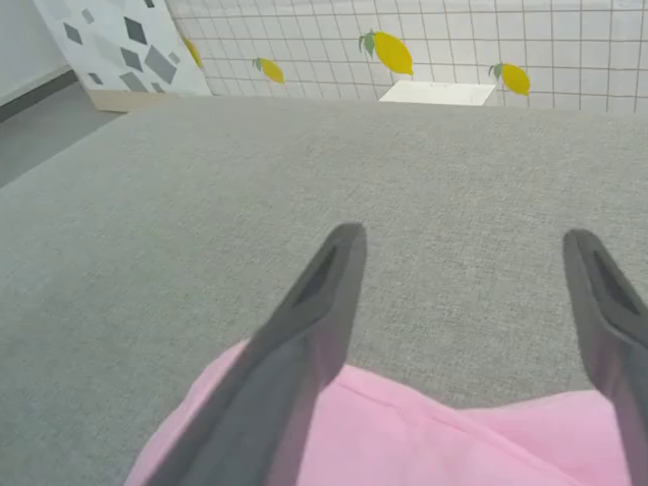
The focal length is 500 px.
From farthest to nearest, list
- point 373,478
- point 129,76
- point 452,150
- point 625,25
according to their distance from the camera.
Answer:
point 129,76 → point 625,25 → point 452,150 → point 373,478

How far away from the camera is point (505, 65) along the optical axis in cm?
79.7

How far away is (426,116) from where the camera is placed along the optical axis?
0.396m

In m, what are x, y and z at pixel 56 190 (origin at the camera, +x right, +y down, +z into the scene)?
(-0.221, -0.047, 0.477)

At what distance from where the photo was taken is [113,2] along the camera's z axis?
1.250 m

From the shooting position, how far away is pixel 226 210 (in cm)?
36.2

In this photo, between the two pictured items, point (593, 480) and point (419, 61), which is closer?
point (593, 480)

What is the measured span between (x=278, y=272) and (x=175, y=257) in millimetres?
78

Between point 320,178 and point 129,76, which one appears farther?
point 129,76

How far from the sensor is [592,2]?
0.648 m

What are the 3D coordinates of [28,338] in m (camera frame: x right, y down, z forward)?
(-0.161, 0.052, 0.326)

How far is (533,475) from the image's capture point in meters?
0.162

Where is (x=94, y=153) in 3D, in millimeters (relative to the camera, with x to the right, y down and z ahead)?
(-212, -87, 525)

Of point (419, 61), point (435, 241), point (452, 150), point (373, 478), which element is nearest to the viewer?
point (373, 478)

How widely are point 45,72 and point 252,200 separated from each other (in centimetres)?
182.9

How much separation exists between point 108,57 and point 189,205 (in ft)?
4.017

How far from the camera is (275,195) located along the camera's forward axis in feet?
1.173

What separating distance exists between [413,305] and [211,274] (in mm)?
127

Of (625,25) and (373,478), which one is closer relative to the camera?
(373,478)

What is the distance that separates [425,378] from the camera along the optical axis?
0.705ft

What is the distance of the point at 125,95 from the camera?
4.893 feet

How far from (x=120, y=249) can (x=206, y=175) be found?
8.2cm

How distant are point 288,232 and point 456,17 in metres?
0.648
